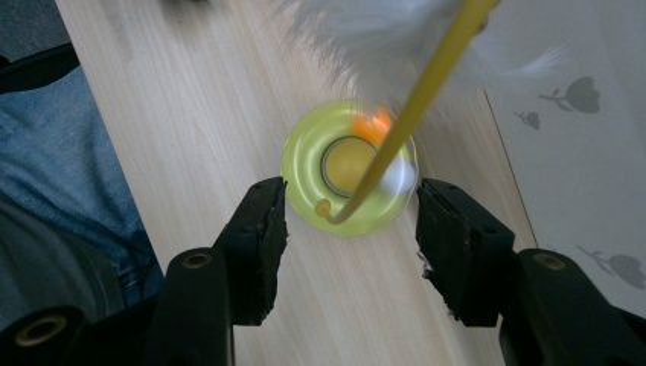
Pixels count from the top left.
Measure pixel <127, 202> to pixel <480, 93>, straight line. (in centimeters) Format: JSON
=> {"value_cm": 31.6}
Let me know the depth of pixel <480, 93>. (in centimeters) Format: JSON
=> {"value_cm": 25.2}
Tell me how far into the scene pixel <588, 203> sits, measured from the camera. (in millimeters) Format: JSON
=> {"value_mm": 183}
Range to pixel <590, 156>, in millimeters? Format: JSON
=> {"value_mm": 171}
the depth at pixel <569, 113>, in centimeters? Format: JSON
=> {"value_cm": 17.5}
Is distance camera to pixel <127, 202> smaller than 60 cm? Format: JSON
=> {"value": true}
